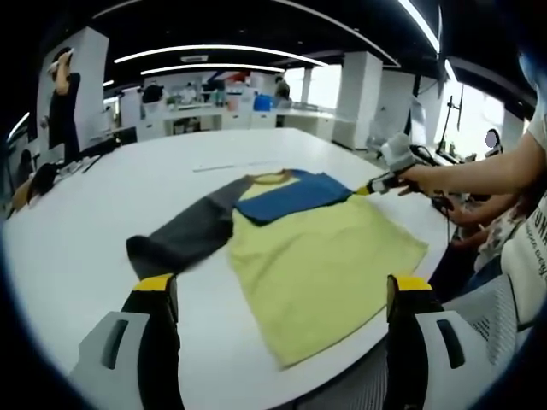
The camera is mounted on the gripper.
the yellow shirt at column 329, row 256 observed depth: 279 mm
the dark grey sleeve at column 185, row 230 depth value: 287 mm
farther item, the spot at pixel column 291, row 159 vs the spot at pixel column 237, row 144: the spot at pixel column 237, row 144
depth reading for the spot at pixel column 365, row 205: 426 mm
range the yellow shirt at column 329, row 256 to the dark grey sleeve at column 185, row 230: 252 mm
measured distance the spot at pixel column 269, row 274 to the spot at pixel column 365, row 205: 310 mm
proximity winner the spot at pixel column 373, row 89 vs the spot at pixel column 269, row 274: the spot at pixel column 269, row 274
distance between the spot at pixel column 373, row 89 and the spot at pixel column 266, row 131: 3801 mm
